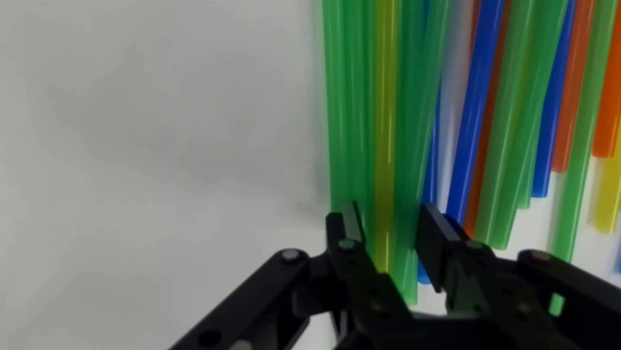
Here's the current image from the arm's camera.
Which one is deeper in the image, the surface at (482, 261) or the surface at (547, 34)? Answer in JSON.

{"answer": "surface at (547, 34)"}

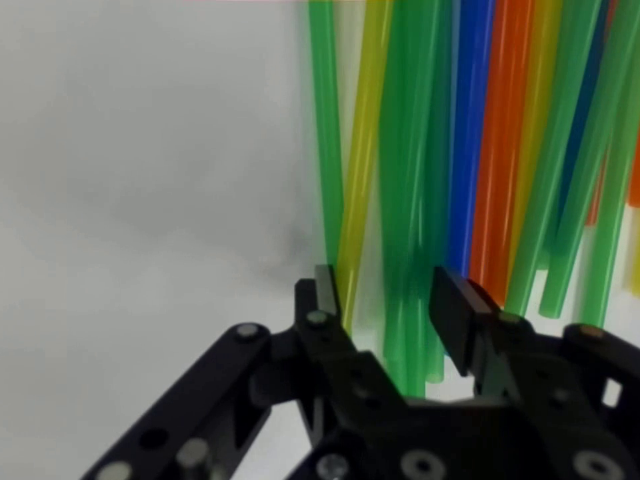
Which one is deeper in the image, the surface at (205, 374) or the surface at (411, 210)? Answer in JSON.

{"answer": "surface at (411, 210)"}

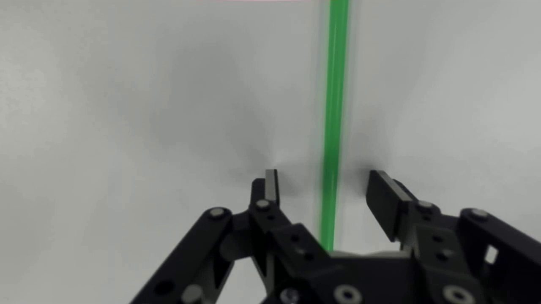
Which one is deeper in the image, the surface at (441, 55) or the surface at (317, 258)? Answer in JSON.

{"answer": "surface at (441, 55)"}

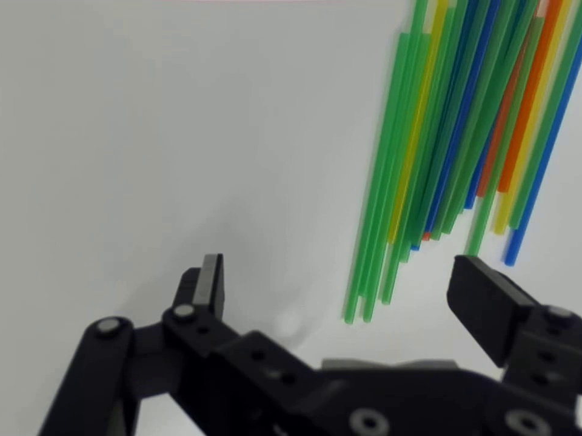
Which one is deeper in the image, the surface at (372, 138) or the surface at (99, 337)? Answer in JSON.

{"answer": "surface at (372, 138)"}

